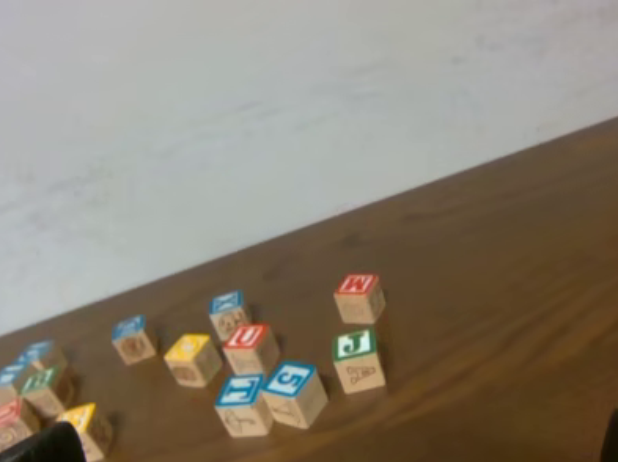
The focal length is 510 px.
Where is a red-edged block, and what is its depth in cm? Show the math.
Location: (252, 346)
Opposite edges: (224, 349), (277, 349)
Span in pixels = 277 - 224 = 53 px
Actual span ≈ 4.2 cm
Distance from the camera = focal length × actual span / span in pixels = 510 × 4.2 / 53 = 40.4 cm
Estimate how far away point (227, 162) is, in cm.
58.2
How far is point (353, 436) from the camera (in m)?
0.33
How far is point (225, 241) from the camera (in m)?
0.62
